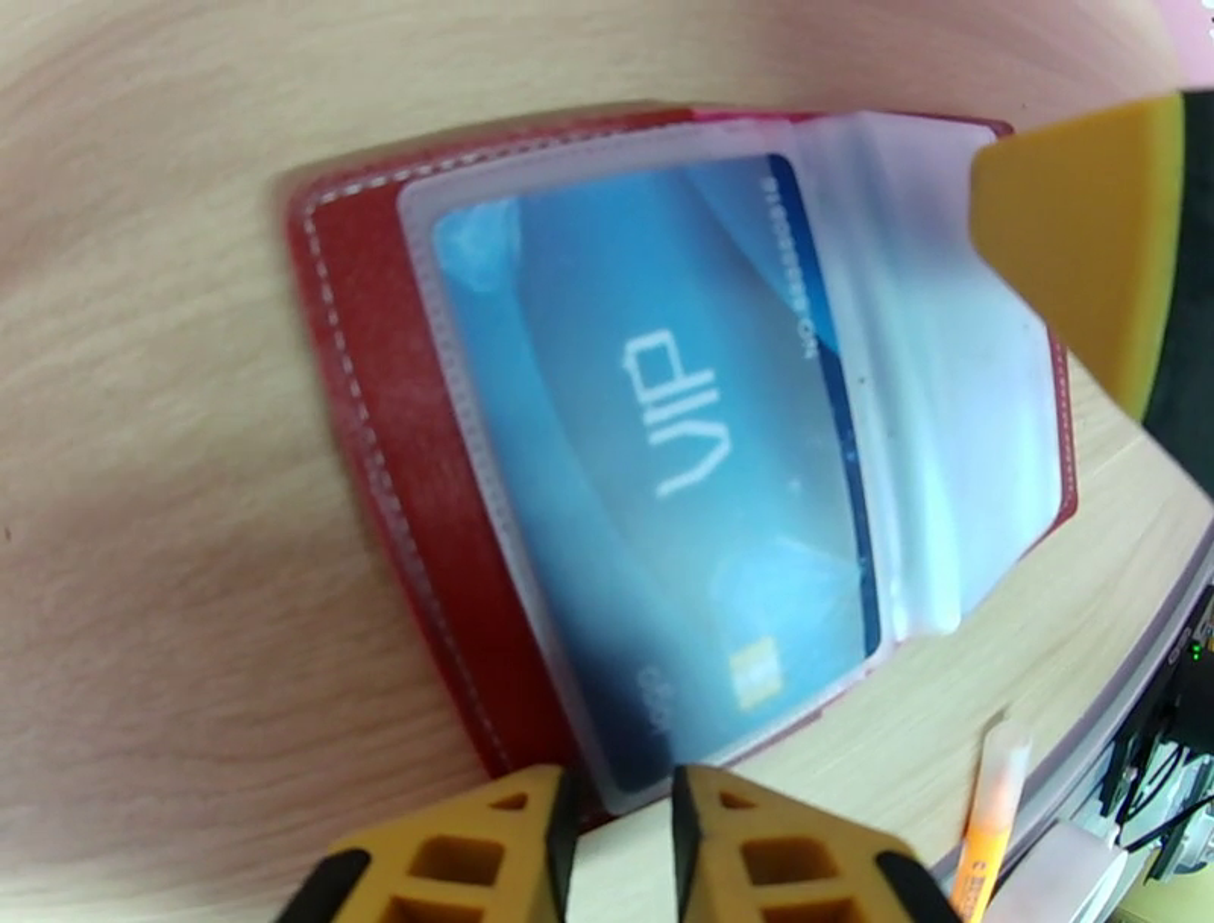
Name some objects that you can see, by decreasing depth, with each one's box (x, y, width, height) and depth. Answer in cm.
- orange marker: [951, 721, 81, 202]; 14.0 cm
- blue VIP card: [432, 156, 448, 650]; 8.1 cm
- red leather card holder: [285, 105, 792, 671]; 7.3 cm

